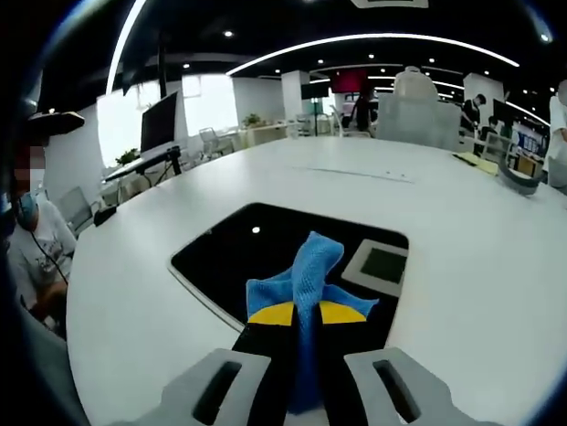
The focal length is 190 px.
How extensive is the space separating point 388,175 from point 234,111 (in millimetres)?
5806

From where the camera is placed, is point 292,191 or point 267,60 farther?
point 267,60

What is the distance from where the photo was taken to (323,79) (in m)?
5.865

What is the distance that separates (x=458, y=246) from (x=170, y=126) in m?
0.915

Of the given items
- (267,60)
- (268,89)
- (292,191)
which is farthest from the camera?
(268,89)

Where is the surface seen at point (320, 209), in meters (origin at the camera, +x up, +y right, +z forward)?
(0.005, 0.051, 0.265)

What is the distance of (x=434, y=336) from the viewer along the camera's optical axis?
0.266ft

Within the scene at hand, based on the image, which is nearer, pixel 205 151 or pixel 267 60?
pixel 205 151

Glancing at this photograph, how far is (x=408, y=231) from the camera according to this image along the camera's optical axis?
0.623ft

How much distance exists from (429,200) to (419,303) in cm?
20.9

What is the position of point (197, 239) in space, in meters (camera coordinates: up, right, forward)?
(-0.034, -0.110, 0.228)

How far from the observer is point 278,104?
20.184 feet

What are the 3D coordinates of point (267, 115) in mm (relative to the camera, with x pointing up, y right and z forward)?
(3310, -572, 5972)

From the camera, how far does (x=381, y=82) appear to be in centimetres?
505.0

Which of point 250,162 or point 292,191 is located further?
point 250,162

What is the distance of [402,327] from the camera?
97 mm

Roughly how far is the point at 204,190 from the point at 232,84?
591.8cm

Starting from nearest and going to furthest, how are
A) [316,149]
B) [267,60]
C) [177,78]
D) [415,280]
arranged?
1. [415,280]
2. [316,149]
3. [177,78]
4. [267,60]

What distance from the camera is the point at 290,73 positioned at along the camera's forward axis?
204.44 inches

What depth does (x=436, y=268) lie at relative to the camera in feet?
0.437

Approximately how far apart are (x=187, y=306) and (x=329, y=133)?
5238mm

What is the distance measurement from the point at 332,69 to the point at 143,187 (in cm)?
651.4

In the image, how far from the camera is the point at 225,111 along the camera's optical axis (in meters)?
4.866
